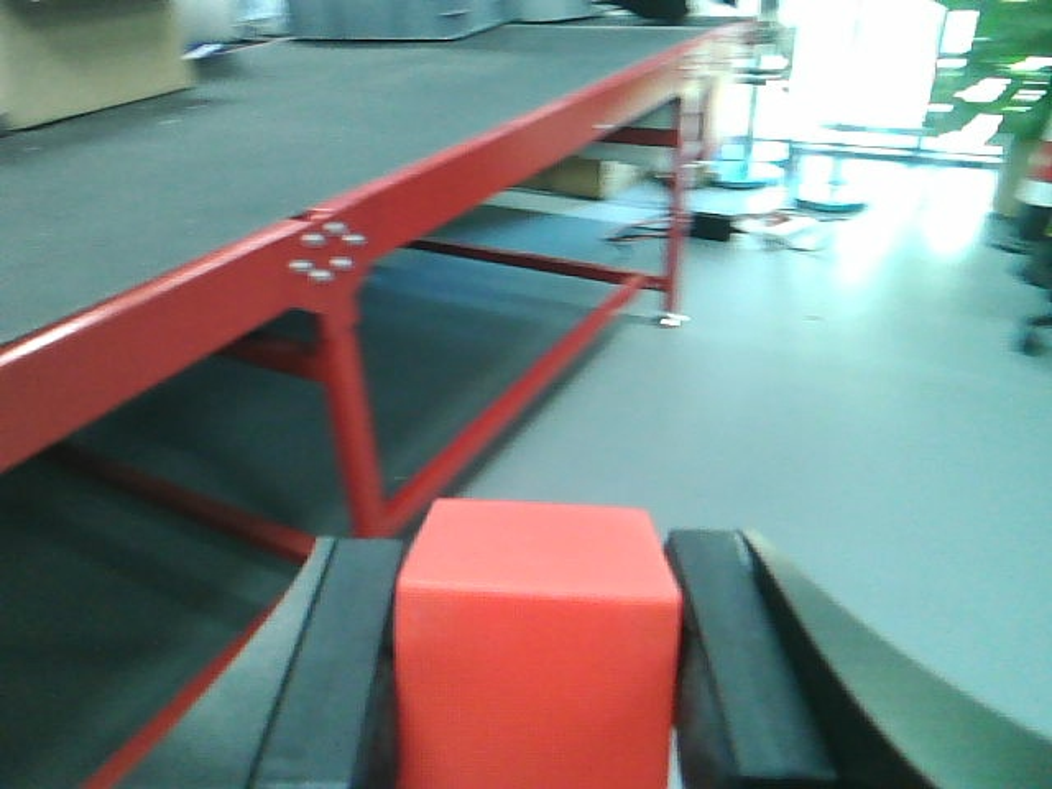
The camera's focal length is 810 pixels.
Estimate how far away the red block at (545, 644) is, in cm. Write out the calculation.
Real size ≈ 3.4 cm
Endpoints: (395, 644), (678, 644)
Size in the image = 678 - 395 = 283 px
Distance = focal length × real size / size in the image = 810 × 3.4 / 283 = 9.7 cm
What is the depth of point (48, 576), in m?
1.616
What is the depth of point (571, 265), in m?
2.442
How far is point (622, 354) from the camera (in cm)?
222.4
